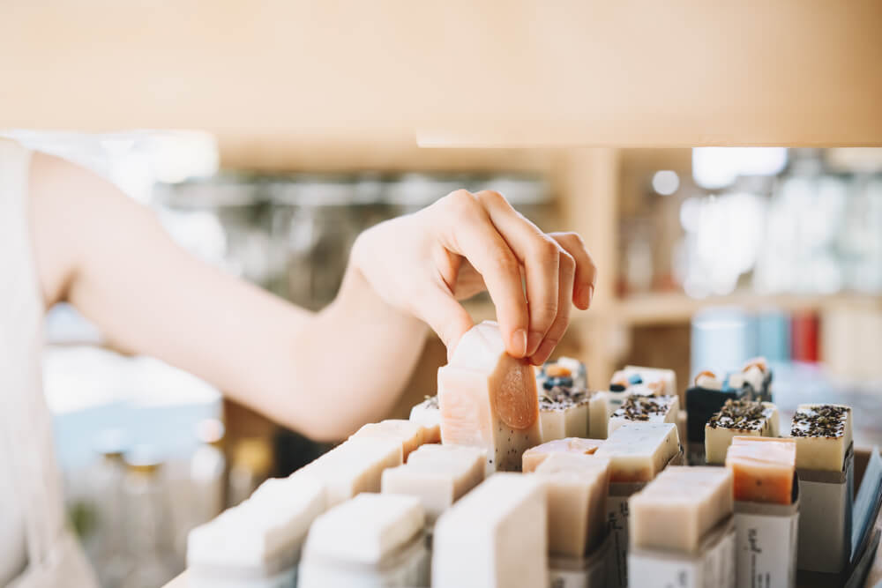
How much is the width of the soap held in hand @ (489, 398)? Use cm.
4.8 centimetres

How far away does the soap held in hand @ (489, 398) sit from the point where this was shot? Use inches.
23.3 inches

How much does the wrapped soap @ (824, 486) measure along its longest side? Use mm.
84 millimetres

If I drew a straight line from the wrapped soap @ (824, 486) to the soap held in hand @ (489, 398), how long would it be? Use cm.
17.4 centimetres

